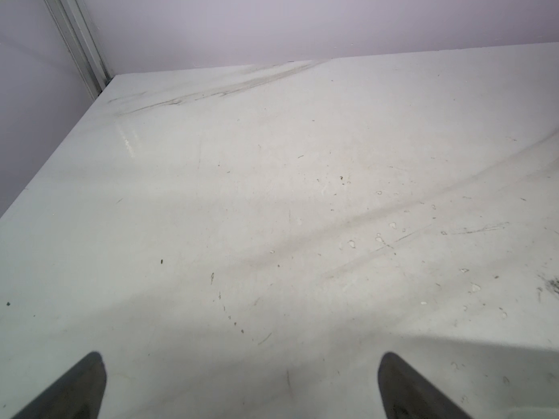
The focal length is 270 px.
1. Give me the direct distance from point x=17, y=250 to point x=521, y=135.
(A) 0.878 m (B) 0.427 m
B
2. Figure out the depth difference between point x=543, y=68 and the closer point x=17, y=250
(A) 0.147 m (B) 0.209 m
A
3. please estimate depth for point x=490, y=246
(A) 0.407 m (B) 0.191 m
B
